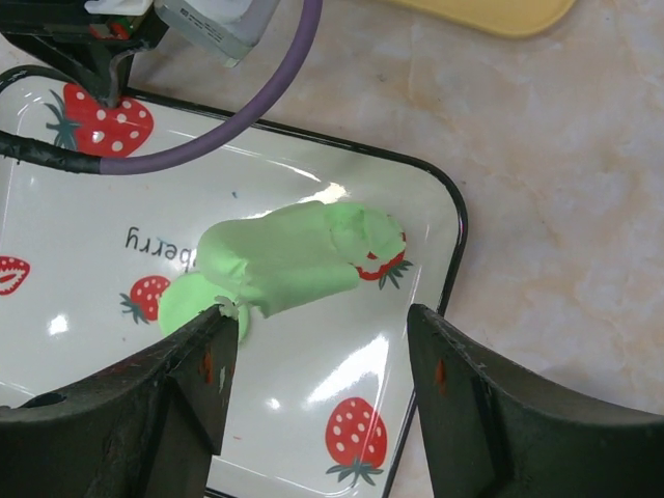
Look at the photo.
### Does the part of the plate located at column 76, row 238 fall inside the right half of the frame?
No.

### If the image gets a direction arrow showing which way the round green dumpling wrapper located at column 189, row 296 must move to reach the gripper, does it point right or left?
Right.

